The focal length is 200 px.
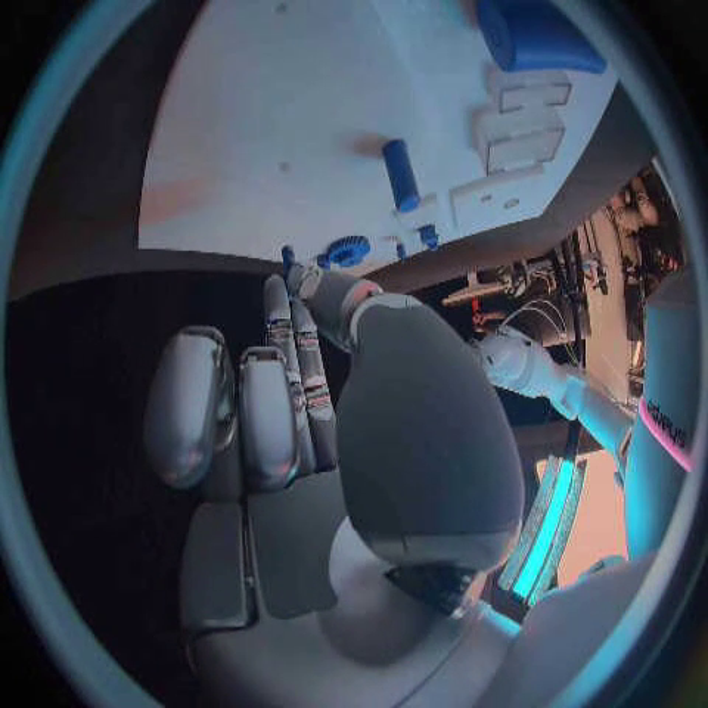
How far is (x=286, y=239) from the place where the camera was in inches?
8.26

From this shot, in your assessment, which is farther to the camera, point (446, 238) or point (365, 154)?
point (446, 238)

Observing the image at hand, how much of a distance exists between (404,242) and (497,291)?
1593 millimetres

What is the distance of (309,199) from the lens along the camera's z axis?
15.3 centimetres

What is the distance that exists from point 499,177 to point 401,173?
0.448 ft

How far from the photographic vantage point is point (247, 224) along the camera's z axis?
158 mm

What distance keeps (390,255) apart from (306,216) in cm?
20.7

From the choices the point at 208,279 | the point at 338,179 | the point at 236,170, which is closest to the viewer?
the point at 236,170

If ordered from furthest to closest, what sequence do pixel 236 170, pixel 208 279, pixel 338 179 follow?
pixel 208 279 → pixel 338 179 → pixel 236 170

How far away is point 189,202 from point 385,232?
0.227 m

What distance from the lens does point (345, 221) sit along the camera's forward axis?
8.01 inches

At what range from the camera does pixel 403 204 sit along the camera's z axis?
105 mm

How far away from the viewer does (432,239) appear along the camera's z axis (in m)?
0.232

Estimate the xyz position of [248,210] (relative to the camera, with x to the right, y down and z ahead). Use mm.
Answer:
(-87, -97, 140)

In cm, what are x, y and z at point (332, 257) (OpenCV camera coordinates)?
(-2.4, -10.6, 26.2)

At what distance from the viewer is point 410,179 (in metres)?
0.101

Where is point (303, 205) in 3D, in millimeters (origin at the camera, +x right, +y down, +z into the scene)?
(-43, -107, 158)

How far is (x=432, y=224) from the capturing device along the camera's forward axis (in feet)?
0.758

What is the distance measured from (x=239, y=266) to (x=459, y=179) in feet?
0.982

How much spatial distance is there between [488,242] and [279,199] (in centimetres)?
42.0

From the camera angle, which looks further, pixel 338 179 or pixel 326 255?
pixel 326 255

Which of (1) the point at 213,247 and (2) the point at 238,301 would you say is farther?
(2) the point at 238,301

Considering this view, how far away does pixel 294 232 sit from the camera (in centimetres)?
19.9
